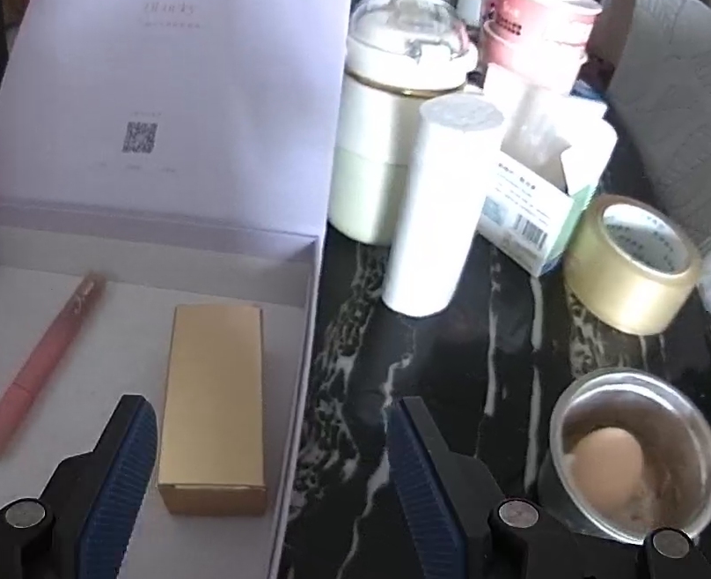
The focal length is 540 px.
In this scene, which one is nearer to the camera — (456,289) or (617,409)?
(617,409)

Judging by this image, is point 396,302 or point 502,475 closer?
point 502,475

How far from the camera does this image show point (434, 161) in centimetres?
26.5

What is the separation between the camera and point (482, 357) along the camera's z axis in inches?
12.68

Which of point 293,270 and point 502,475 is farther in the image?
point 293,270

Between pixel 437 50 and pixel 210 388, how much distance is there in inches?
8.26

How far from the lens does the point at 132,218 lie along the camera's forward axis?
28.2 cm

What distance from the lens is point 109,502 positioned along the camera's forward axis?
0.083m

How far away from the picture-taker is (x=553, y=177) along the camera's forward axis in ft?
1.130

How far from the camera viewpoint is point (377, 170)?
323 millimetres

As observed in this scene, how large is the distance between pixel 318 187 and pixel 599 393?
0.600ft

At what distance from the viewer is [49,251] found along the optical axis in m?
0.299

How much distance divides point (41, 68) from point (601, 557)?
0.363 meters

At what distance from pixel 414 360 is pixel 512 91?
211 mm

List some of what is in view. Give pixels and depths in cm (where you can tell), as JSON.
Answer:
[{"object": "white box", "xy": [284, 456]}, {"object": "raised lid", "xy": [179, 51], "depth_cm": 28.7}]

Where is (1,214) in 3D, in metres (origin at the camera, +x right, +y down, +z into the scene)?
(-0.216, -0.045, 0.280)

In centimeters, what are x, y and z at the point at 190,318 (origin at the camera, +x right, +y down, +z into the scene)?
(-8.0, 1.5, 25.6)

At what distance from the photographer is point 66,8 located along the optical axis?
0.935 ft
